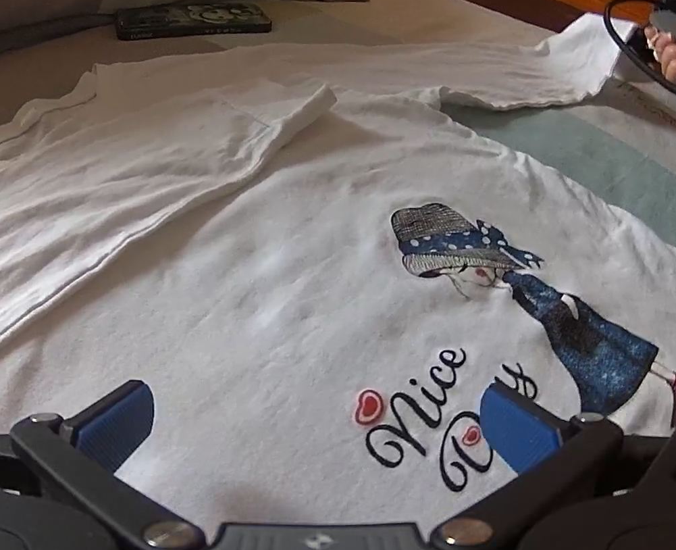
- Looking at this photo, what's the depth of the spot at pixel column 366, row 423?
- 177 millimetres.
- Find the real distance, not the image one, between the spot at pixel column 403, row 382 and the spot at pixel column 339, row 532.
- 132 millimetres.
- am i right that the spot at pixel column 107, row 202 is further from camera than the spot at pixel column 339, row 532
- Yes.
- Say the depth of the spot at pixel column 656, row 221.
- 308 millimetres.
- Range to the spot at pixel column 540, row 34?
- 617 millimetres.
